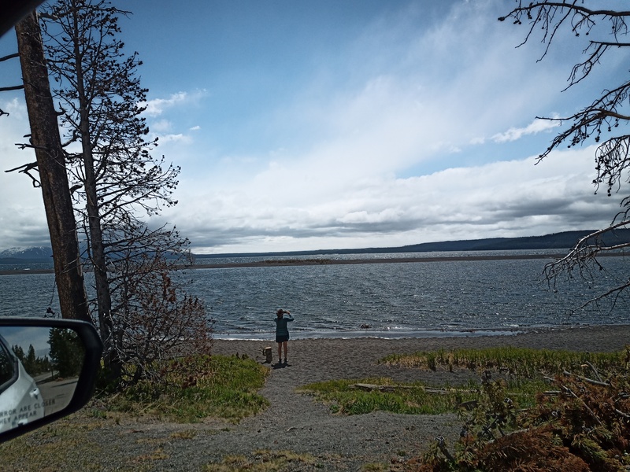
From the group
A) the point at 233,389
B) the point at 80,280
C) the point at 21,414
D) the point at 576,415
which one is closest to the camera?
the point at 21,414

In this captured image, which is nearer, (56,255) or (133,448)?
(133,448)

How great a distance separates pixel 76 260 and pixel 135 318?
2.29 metres

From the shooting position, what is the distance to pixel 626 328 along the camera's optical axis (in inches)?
1291

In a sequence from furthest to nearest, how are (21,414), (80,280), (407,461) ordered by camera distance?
(80,280), (407,461), (21,414)

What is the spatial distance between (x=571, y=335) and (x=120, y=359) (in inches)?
1090

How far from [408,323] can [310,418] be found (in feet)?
98.0

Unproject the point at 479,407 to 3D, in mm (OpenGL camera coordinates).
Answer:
(1779, -1864, -5207)

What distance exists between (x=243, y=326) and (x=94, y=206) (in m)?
27.2

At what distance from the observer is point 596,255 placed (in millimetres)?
5703

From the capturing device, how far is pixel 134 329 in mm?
11914

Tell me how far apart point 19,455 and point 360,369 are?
13231 mm

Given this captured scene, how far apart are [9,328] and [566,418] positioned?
513cm

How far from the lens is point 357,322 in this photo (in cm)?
3919

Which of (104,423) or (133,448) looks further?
(104,423)

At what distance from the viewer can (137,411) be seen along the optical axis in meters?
10.1

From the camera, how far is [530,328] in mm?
34656

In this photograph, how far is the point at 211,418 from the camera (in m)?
9.80

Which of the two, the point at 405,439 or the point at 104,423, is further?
the point at 104,423

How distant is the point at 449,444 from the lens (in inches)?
256

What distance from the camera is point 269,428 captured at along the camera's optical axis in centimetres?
890

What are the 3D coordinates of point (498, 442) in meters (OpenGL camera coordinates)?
(1.80, -2.03, -4.72)

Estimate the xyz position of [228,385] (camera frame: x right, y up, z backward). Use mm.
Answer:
(-2451, -4241, -13656)
